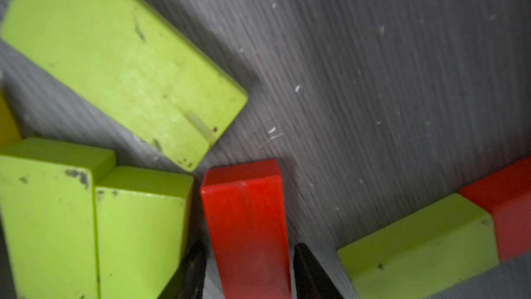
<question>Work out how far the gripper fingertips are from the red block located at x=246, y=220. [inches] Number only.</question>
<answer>1.2</answer>
